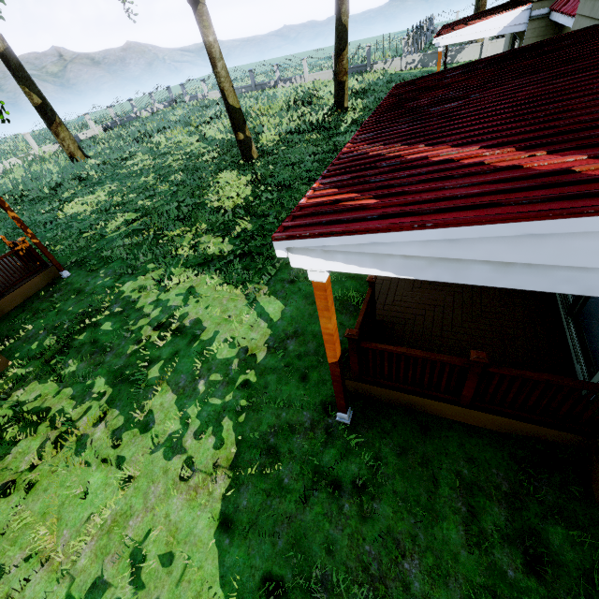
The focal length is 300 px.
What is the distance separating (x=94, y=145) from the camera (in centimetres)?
2578

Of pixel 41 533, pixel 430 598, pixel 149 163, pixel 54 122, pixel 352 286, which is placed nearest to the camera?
pixel 430 598

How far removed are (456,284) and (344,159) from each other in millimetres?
3504

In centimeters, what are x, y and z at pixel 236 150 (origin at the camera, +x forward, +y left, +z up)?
(1703, 359, 849)

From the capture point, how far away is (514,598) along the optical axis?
2898 millimetres

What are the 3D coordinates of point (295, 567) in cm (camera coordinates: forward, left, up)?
(337, 5, -301)

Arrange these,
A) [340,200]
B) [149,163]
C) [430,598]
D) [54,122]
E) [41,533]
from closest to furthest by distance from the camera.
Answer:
[340,200] → [430,598] → [41,533] → [149,163] → [54,122]

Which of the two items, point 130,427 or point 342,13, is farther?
point 342,13

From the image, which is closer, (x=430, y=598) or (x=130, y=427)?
(x=430, y=598)

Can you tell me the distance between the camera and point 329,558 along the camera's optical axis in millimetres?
3367

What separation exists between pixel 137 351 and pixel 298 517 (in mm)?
4679

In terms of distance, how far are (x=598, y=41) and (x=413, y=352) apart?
4.80 m

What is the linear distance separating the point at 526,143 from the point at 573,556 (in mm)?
4018

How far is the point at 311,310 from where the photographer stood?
251 inches

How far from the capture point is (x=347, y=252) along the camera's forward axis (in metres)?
2.32

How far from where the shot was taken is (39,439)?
523 centimetres

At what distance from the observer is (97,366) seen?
20.7 feet

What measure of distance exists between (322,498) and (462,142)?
4.28 meters

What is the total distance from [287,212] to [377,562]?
29.1 ft

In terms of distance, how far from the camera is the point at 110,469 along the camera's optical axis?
455 cm

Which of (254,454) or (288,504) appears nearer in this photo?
(288,504)

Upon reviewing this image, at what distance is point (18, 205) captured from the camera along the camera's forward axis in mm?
17094

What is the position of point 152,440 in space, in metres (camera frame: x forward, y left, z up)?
(4.83, 2.38, -2.27)
